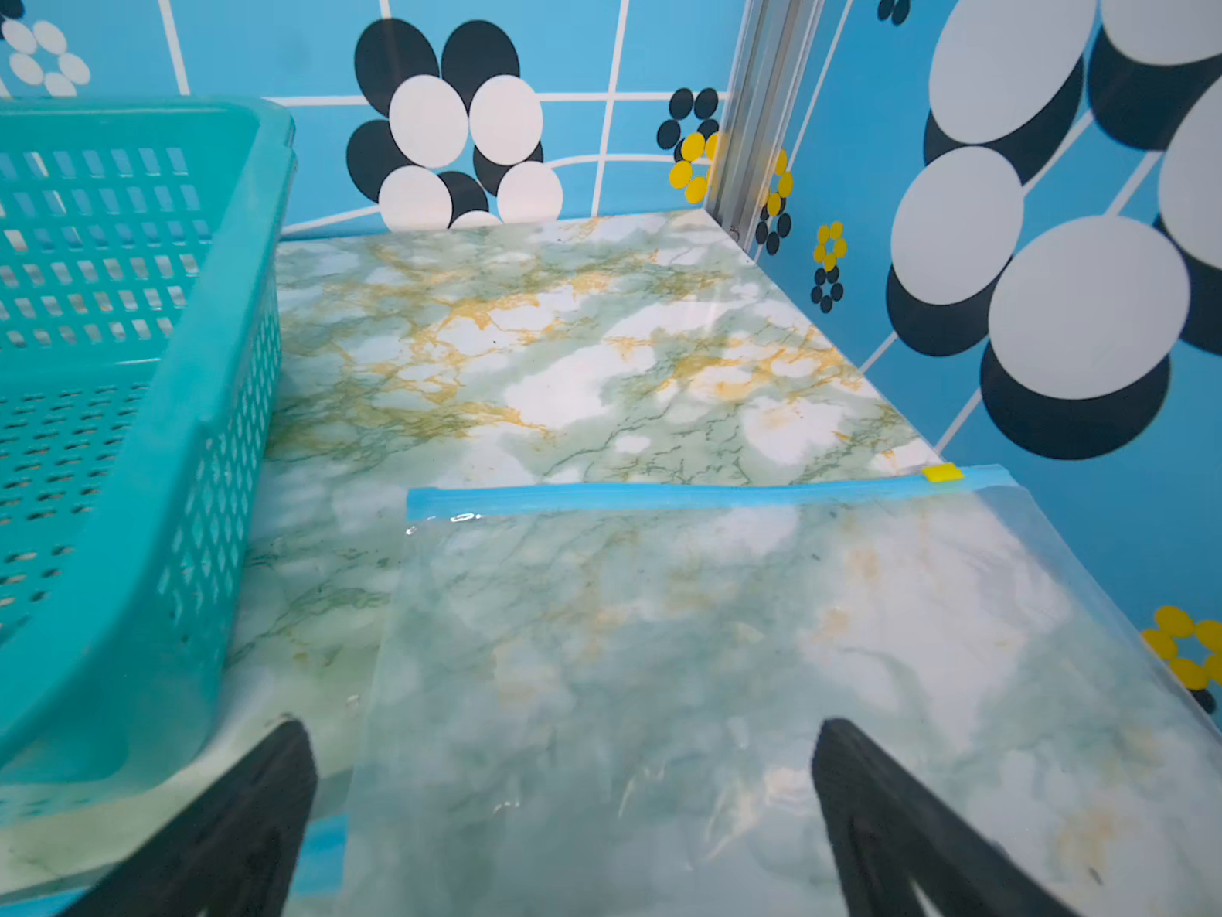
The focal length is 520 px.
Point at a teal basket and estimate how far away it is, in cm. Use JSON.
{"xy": [29, 323], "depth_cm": 24.6}
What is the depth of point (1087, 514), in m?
0.25
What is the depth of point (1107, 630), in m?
0.20
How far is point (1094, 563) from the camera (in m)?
0.25
